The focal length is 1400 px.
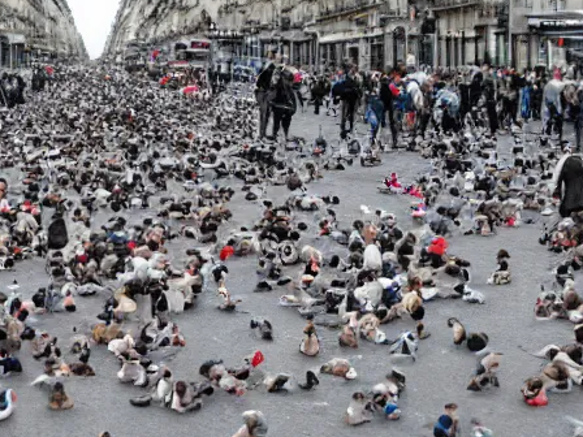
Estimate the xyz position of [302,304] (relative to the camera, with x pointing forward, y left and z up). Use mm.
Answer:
(12750, -101, -787)

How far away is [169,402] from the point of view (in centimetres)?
961

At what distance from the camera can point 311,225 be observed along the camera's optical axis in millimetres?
17628

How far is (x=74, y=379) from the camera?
10305mm

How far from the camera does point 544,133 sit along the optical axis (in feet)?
109

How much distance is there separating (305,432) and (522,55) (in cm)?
5947

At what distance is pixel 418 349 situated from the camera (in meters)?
11.1

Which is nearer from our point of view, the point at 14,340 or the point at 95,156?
the point at 14,340

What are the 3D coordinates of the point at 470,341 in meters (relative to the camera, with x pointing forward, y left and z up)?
(11.01, -1.41, -0.97)

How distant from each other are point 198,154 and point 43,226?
32.2 ft

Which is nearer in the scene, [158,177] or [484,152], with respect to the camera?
[158,177]

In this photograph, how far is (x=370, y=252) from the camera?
13.8 m

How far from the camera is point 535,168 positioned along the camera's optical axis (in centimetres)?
2362

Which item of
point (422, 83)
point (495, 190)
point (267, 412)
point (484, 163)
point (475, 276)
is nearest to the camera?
point (267, 412)

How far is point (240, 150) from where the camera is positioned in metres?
29.0

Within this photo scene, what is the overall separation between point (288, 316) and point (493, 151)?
15727 mm

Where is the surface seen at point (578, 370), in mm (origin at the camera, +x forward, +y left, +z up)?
(10010, -2063, -1090)

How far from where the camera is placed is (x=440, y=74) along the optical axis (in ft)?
134

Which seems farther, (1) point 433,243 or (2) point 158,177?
(2) point 158,177

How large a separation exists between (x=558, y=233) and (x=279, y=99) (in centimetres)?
1532

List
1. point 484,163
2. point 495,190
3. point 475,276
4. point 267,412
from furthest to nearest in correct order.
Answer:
point 484,163, point 495,190, point 475,276, point 267,412

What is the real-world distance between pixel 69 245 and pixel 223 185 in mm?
6798

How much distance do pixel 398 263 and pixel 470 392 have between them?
407 centimetres
